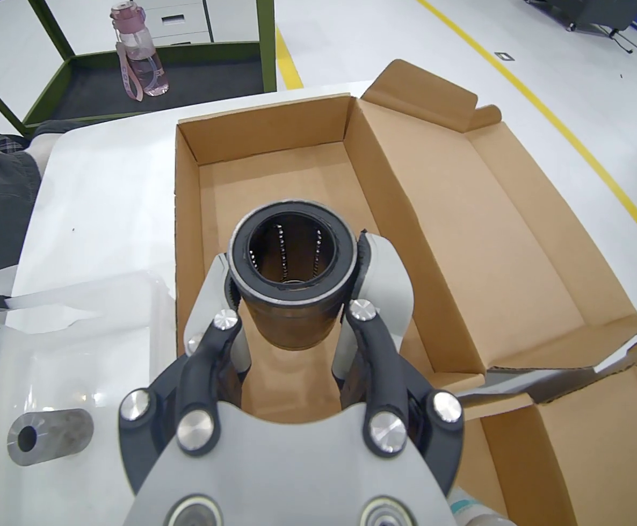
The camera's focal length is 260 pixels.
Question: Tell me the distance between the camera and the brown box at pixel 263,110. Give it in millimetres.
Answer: 286 mm

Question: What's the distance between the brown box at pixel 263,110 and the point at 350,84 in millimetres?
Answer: 207 mm

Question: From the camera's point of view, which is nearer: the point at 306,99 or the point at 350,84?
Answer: the point at 306,99

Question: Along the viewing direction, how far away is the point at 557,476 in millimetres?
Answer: 156 mm

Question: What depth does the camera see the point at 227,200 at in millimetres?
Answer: 307 mm

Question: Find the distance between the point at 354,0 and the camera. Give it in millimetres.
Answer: 1971 mm

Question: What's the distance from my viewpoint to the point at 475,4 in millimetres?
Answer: 2041 mm

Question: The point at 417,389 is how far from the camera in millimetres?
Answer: 78 mm

